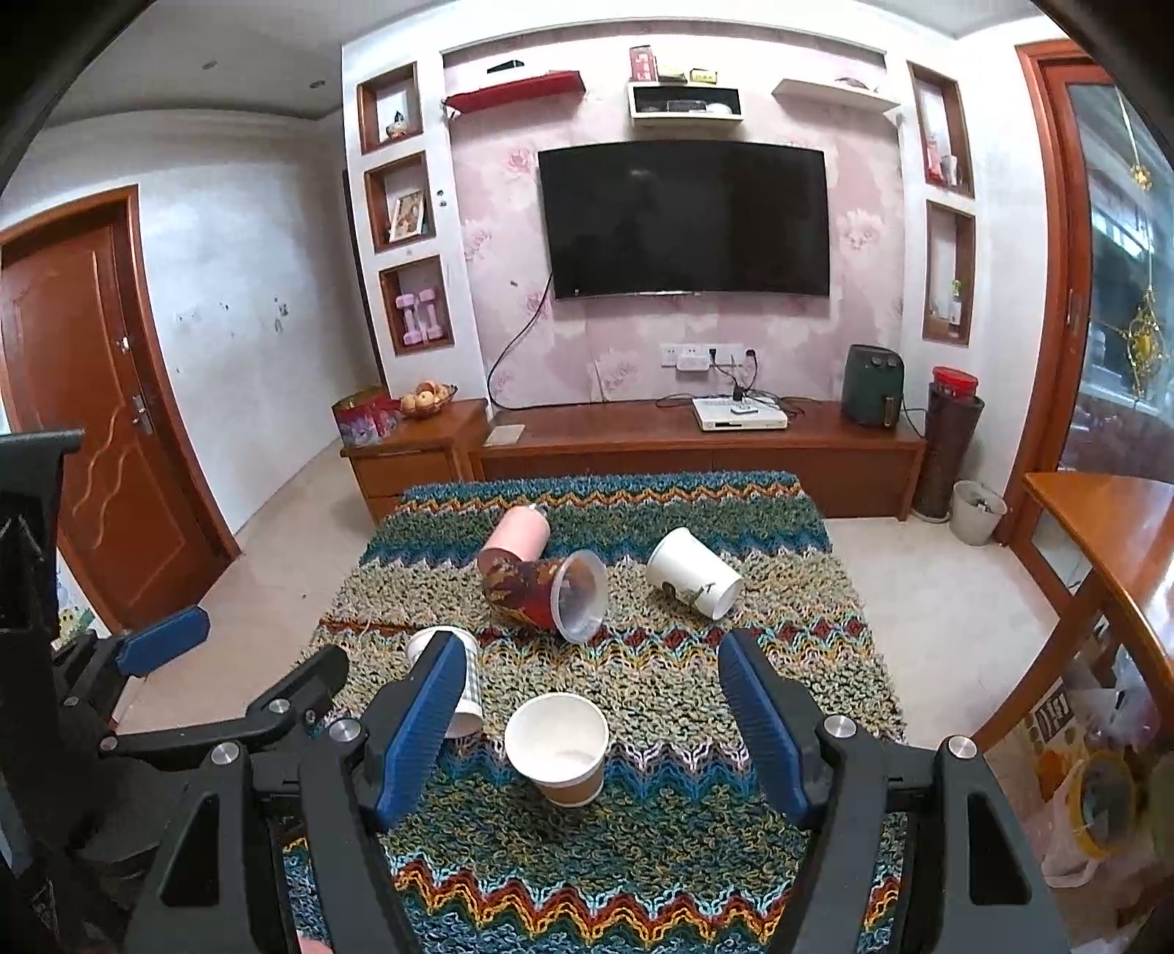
Say which is nearer to the lens: the pink cup at x=514, y=536 or the dark red patterned cup at x=547, y=588.
Answer:
dark red patterned cup
narrower than 3 cm, the white cup at x=694, y=573?
Answer:
No
Which object, the bin or the brown paper cup at x=562, y=749, has more distance to the camera?
Answer:
bin
